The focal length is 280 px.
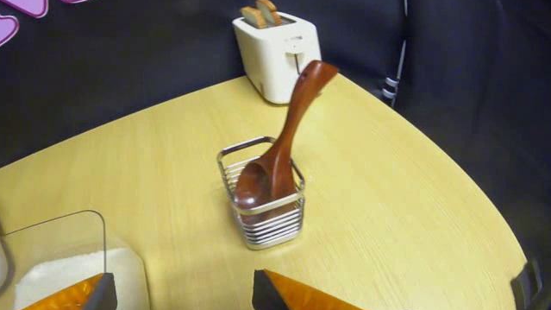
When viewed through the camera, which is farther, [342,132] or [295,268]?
[342,132]

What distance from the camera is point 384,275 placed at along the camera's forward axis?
0.273m

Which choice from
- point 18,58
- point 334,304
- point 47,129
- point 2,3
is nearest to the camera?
point 334,304

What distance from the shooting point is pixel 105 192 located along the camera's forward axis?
41.2cm

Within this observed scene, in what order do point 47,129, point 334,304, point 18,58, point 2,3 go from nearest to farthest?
point 334,304 → point 2,3 → point 18,58 → point 47,129

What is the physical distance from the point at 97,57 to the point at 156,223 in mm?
388

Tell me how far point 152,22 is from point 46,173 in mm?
445

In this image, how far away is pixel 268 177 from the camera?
0.885 feet

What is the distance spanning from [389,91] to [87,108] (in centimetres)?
81.9

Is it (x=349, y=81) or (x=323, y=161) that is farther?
(x=349, y=81)

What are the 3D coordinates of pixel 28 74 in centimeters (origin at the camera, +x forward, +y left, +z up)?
(35.8, 45.8, 19.2)

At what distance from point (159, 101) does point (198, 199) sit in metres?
0.347

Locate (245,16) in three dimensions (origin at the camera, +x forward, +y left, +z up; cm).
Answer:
(53.7, 4.0, 33.6)

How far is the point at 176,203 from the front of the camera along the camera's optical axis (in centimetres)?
38.6

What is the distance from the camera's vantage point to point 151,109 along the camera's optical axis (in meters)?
0.601

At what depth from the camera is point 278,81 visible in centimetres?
51.1

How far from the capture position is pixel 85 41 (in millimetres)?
395

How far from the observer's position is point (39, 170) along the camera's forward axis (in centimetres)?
46.4

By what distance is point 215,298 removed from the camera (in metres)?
0.268

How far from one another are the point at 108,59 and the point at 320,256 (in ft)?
1.769

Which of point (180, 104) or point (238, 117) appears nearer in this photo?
point (238, 117)

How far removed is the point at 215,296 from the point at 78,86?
52.1cm

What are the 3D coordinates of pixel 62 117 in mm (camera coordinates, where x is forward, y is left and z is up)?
(482, 465, 105)
